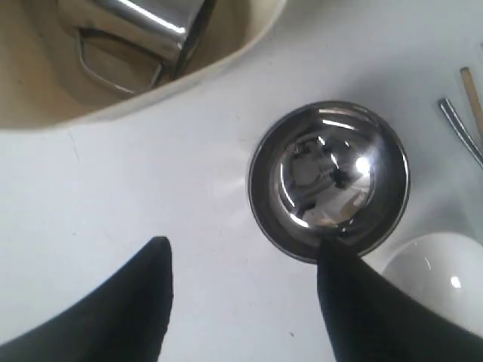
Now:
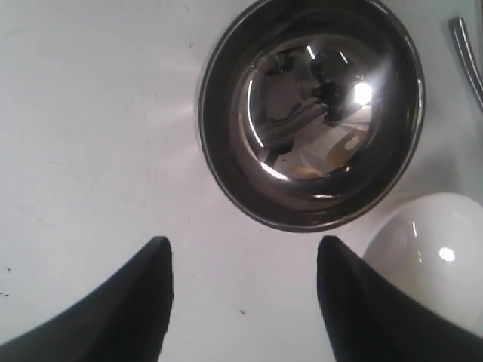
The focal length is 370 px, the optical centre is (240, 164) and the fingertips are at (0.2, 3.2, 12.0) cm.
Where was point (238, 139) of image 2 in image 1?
[275, 202]
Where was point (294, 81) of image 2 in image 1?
[312, 160]
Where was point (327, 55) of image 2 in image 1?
[333, 141]
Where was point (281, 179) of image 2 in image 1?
[309, 227]
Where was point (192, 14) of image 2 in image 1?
[242, 120]
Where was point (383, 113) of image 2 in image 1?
[379, 178]
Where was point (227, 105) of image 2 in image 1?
[267, 179]
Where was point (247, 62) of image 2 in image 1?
[279, 150]
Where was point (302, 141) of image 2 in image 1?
[322, 200]
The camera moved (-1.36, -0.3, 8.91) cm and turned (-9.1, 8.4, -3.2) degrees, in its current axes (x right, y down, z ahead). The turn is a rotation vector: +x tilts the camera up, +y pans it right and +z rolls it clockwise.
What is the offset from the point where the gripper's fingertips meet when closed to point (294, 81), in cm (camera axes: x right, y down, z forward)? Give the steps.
Match in image 1: (312, 160)
Lens distortion: small
Corrected for the turn = (312, 160) rotated by (9.1, -8.4, 3.2) degrees = (259, 104)
Parallax in x = 259 - 294 = -35 px
Pixels from centre = 259 - 240 = 19 px
Depth = (focal length * move right - pixels from centre * move ahead) / parallax = (370 * (-1.36) - 19 * 8.91) / (-35) = (-503.2 - 169.29) / (-35) = -672.49 / (-35) = 19.2 cm
Right of the camera = (x - centre x) * depth / focal length = (294 - 240) * 19.2 / 370 = 2.8 cm
Down from the camera = (y - centre y) * depth / focal length = (81 - 164) * 19.2 / 370 = -4.3 cm
Offset = (right, down, depth) - fingertips = (2.8, -4.3, 19.2) - (0.2, 3.2, 12.0) = (2.6, -7.5, 7.2) cm
Would the fingertips close on that exact spot? no
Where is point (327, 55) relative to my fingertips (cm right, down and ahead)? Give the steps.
Match in image 1: (333, 141)
Lens distortion: small
Corrected for the turn = (333, 141) rotated by (9.1, -8.4, 3.2) degrees = (281, 86)
Parallax in x = 281 - 327 = -46 px
Pixels from centre = 281 - 240 = 41 px
Depth = (focal length * move right - pixels from centre * move ahead) / parallax = (370 * (-1.36) - 41 * 8.91) / (-46) = (-503.2 - 365.31) / (-46) = -868.51 / (-46) = 18.9 cm
Right of the camera = (x - centre x) * depth / focal length = (327 - 240) * 18.9 / 370 = 4.4 cm
Down from the camera = (y - centre y) * depth / focal length = (55 - 164) * 18.9 / 370 = -5.6 cm
Offset = (right, down, depth) - fingertips = (4.4, -5.6, 18.9) - (0.2, 3.2, 12.0) = (4.2, -8.8, 6.9) cm
Would the fingertips close on that exact spot? no
